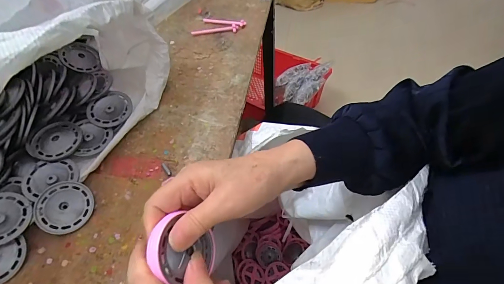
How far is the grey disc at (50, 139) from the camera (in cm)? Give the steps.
Edges: (28, 153), (81, 130)
Actual size ≈ 7.3 cm
Apparent size = √((81 - 28)² + (153 - 130)²) = 58 px
Focal length ≈ 290 px
Depth = focal length × actual size / apparent size = 290 × 7.3 / 58 = 36.5 cm
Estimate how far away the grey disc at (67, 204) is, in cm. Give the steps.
Edges: (33, 208), (94, 208)
Actual size ≈ 6.8 cm
Apparent size = 94 - 33 = 61 px
Depth = focal length × actual size / apparent size = 290 × 6.8 / 61 = 32.3 cm
